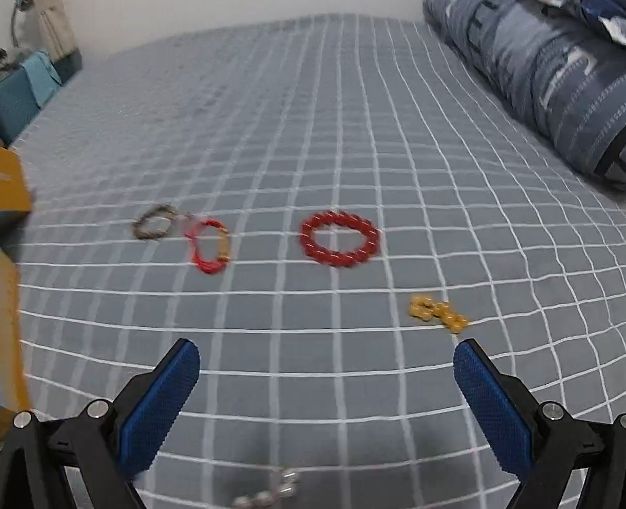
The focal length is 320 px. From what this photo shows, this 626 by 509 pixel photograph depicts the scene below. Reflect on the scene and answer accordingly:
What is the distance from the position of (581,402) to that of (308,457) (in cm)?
23.7

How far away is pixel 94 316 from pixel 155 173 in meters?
0.249

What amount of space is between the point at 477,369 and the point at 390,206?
0.899 feet

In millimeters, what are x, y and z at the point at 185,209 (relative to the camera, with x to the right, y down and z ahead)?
(-156, -55, 362)

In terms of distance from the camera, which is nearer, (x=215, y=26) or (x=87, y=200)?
(x=87, y=200)

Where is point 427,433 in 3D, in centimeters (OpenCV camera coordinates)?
(8.2, 13.1, 19.3)

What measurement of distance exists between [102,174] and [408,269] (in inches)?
19.96

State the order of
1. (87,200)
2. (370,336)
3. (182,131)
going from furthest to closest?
1. (182,131)
2. (87,200)
3. (370,336)

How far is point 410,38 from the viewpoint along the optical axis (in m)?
0.759

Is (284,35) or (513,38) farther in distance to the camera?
(284,35)

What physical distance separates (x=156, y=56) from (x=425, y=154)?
96.1cm

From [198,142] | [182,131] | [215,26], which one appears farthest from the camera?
[215,26]

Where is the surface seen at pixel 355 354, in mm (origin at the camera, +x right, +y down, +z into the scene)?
(33, 79, 239)

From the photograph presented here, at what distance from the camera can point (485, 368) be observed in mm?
83

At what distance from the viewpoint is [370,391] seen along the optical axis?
0.219 meters

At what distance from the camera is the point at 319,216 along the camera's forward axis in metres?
0.329

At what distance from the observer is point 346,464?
184 mm

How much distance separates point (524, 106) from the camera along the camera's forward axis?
0.472 meters

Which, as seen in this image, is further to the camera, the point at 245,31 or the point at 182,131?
the point at 245,31

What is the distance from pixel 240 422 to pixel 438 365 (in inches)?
6.28

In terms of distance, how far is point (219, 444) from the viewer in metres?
0.195

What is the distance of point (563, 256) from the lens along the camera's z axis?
0.268 meters

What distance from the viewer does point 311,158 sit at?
0.419 metres
